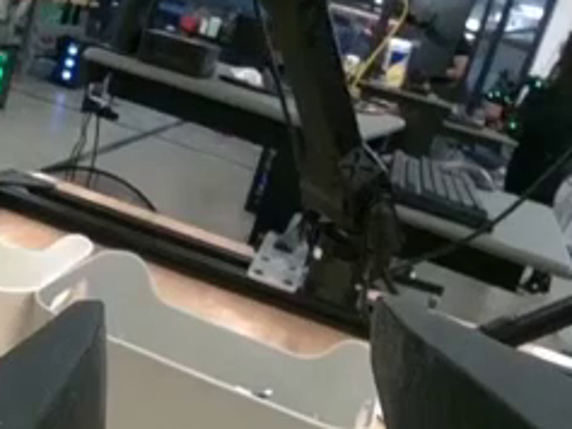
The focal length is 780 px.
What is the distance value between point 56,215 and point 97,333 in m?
0.729

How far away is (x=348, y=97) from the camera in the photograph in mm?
694

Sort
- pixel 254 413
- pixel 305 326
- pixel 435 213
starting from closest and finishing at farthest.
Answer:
pixel 254 413
pixel 305 326
pixel 435 213

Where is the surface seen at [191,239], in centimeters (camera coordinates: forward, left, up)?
(84.3, 10.4, -2.7)

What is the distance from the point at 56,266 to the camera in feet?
1.579

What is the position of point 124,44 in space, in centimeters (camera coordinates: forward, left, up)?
(107.1, 22.8, 23.9)

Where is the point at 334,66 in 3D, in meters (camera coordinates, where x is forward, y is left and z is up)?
(0.667, -0.038, 0.125)

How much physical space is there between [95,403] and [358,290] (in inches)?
27.68

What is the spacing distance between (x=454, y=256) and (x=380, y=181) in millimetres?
511

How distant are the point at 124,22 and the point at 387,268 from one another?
500 mm

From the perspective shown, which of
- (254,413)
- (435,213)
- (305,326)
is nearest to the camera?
(254,413)

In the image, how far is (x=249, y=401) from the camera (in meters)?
0.387

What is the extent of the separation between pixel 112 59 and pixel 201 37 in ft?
0.492

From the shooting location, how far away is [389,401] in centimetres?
10.4

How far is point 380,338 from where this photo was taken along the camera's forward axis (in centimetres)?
10.7

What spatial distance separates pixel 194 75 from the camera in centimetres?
118.4

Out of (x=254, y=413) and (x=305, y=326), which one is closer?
(x=254, y=413)

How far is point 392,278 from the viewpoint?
2.635 ft

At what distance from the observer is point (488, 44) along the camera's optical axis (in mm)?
4977

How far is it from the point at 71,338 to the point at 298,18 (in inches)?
22.23

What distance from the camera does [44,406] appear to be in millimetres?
72
